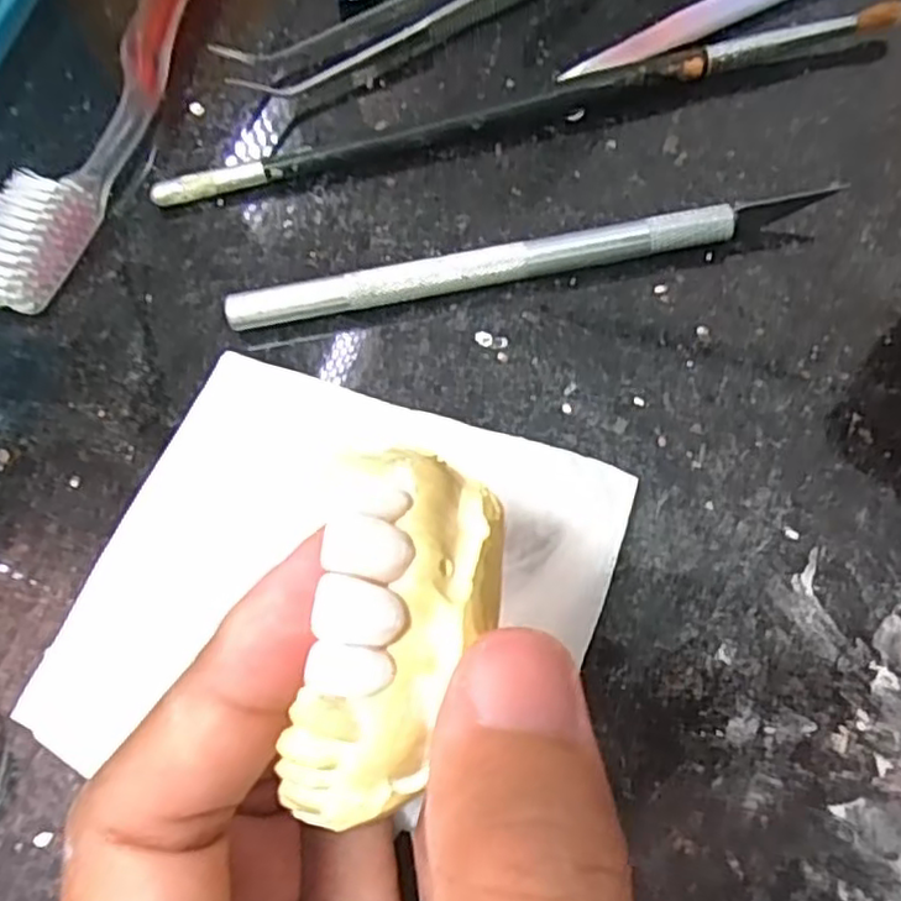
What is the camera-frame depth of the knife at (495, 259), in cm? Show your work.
Edge pixels: (224, 310), (820, 201)
True size across the line of sight ≈ 13.7 cm
Size in the image = sqrt((820 - 224)^2 + (310 - 201)^2) = 606 px
Focal length ≈ 790 px
Depth = focal length * true size / size in the image = 790 * 13.7 / 606 = 17.9 cm
